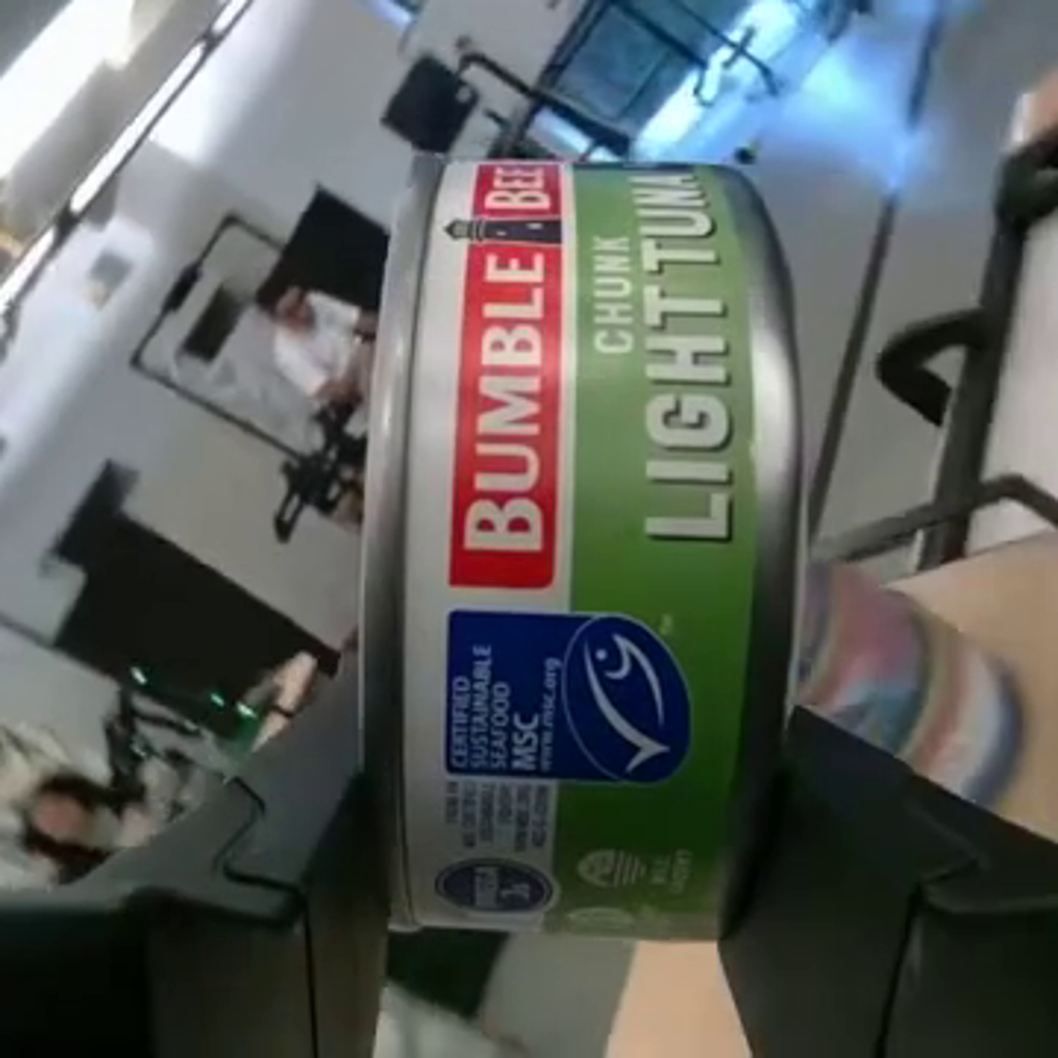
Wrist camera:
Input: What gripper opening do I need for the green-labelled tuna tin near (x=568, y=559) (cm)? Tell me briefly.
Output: Side to side, the width of the green-labelled tuna tin near (x=568, y=559) is about 3.3 centimeters.
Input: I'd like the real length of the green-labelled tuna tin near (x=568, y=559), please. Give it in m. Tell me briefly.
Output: The maximum extent of the green-labelled tuna tin near (x=568, y=559) is roughly 0.069 meters.
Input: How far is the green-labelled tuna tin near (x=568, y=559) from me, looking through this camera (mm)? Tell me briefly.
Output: The distance between the lens and the green-labelled tuna tin near (x=568, y=559) is 72 millimeters.
